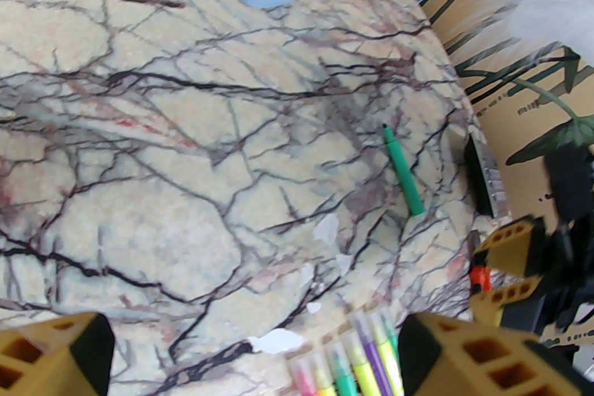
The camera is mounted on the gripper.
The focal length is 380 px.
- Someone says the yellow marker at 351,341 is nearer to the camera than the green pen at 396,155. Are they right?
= yes
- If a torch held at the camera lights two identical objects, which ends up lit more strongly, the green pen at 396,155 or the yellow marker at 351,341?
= the yellow marker
